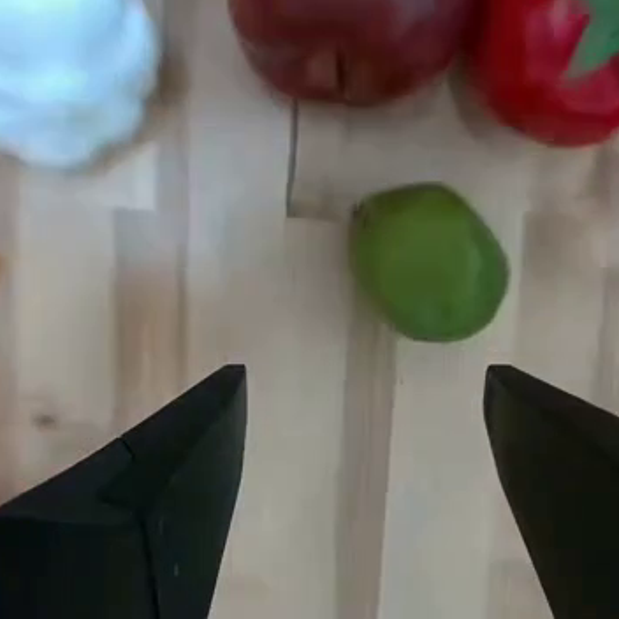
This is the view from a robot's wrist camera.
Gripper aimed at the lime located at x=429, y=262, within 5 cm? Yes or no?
Yes.
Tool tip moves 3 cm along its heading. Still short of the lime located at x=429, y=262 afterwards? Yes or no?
Yes.
